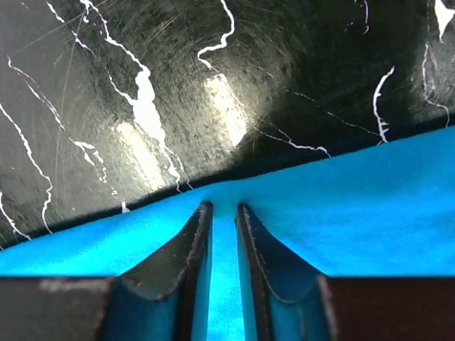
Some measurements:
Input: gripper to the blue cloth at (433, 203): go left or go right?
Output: right
